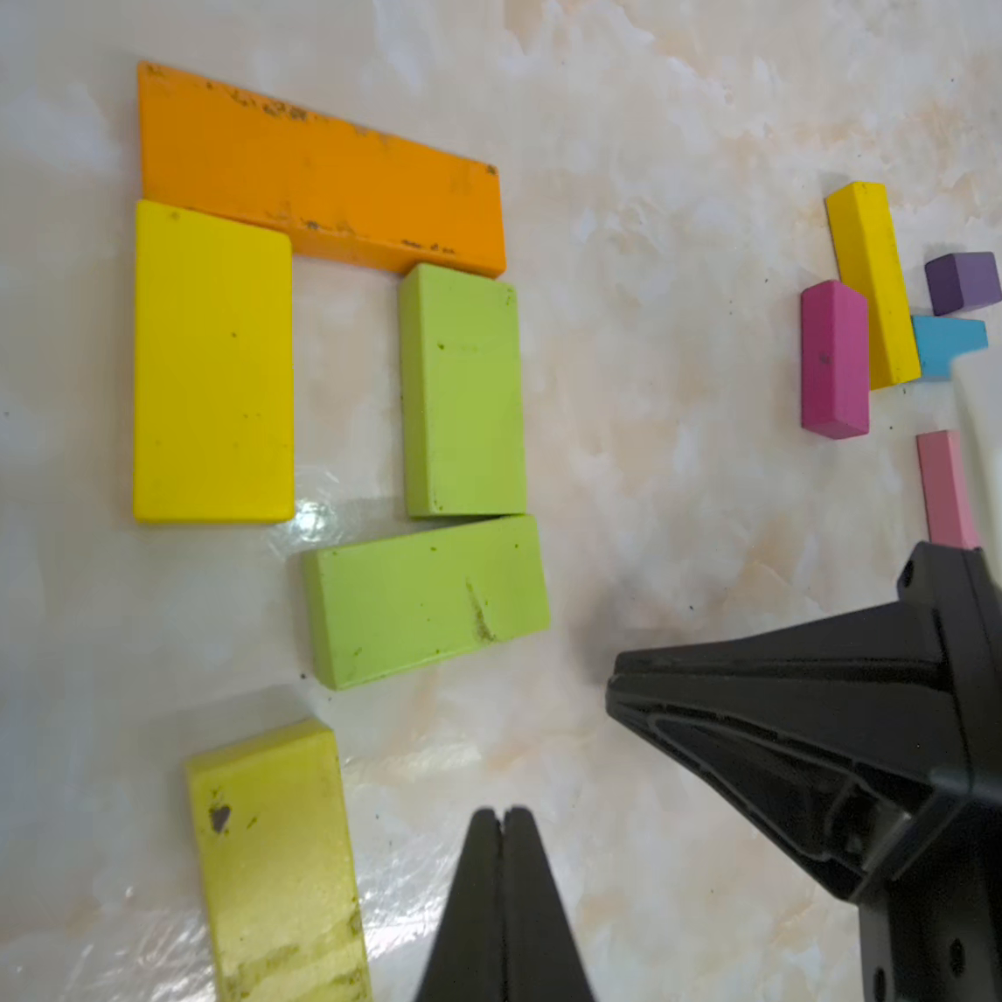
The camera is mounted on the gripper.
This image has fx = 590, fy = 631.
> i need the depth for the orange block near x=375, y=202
About 14.4 cm.
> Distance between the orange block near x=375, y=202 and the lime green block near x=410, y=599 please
About 9.1 cm.
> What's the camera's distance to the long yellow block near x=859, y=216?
About 27.4 cm.
